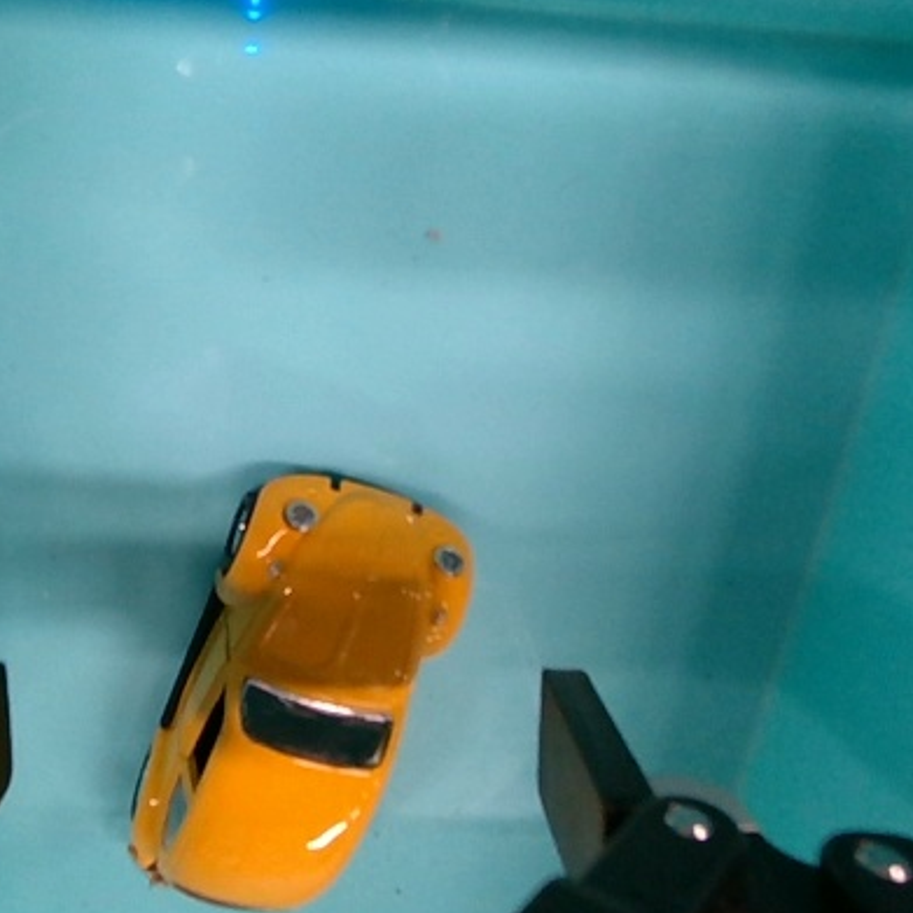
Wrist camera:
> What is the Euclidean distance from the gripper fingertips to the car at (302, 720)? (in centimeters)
0.7 centimeters, roughly.
